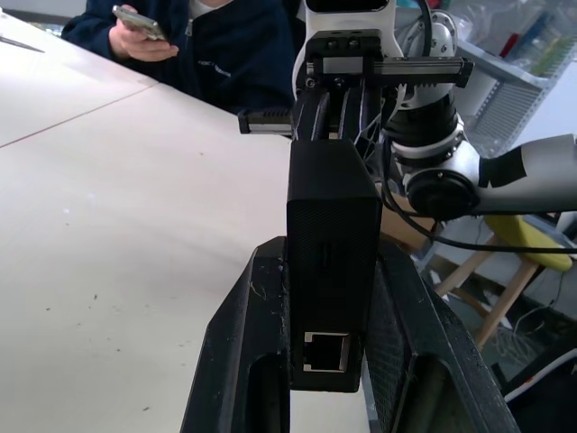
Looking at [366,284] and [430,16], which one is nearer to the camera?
[366,284]

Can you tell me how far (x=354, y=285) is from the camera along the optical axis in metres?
0.080

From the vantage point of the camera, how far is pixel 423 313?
6.5 cm

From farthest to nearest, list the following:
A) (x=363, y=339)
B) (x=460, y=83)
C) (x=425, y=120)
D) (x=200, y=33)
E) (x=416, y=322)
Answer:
1. (x=200, y=33)
2. (x=425, y=120)
3. (x=460, y=83)
4. (x=363, y=339)
5. (x=416, y=322)

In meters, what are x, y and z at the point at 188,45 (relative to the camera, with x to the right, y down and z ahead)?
(-0.210, -0.364, 0.745)

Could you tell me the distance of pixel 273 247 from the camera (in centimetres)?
8.7

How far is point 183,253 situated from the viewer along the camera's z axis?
0.326m

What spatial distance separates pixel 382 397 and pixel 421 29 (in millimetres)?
244

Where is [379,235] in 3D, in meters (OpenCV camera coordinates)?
(0.019, 0.004, 0.076)

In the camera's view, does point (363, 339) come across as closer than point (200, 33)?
Yes

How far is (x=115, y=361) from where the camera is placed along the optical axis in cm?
21.6

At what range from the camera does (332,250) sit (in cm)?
7.7

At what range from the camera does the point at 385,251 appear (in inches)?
3.27

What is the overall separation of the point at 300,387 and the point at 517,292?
1234 mm

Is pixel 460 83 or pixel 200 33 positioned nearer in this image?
pixel 460 83

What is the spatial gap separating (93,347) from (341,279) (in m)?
0.203

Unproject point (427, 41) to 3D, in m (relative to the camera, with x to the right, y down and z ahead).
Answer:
(0.091, -0.116, 0.231)

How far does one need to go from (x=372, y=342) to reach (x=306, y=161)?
4.7cm

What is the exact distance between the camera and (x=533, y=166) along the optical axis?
1.023ft

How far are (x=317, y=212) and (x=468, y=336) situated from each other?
3.6cm

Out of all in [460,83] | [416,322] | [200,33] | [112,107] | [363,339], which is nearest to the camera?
[416,322]

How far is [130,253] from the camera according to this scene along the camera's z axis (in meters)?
0.299
